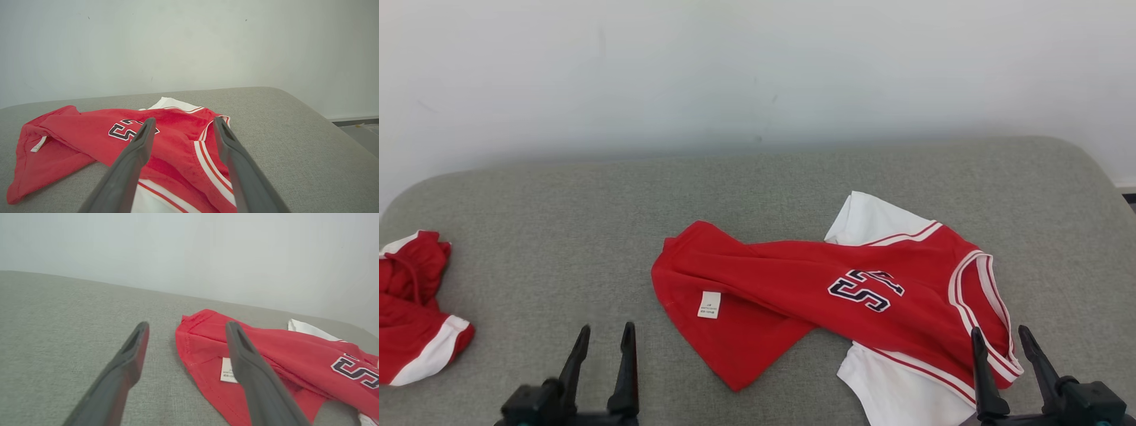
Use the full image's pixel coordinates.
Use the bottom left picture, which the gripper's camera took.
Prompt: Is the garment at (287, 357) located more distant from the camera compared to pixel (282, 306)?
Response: No.

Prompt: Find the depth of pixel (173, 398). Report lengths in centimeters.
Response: ~20.0 centimeters.

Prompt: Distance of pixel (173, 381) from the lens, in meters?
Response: ~0.216 meters.

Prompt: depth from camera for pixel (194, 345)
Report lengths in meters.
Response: ~0.240 meters.

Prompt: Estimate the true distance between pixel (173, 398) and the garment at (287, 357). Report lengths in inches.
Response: ~5.9 inches.

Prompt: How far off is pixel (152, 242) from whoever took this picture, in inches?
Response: ~20.9 inches.

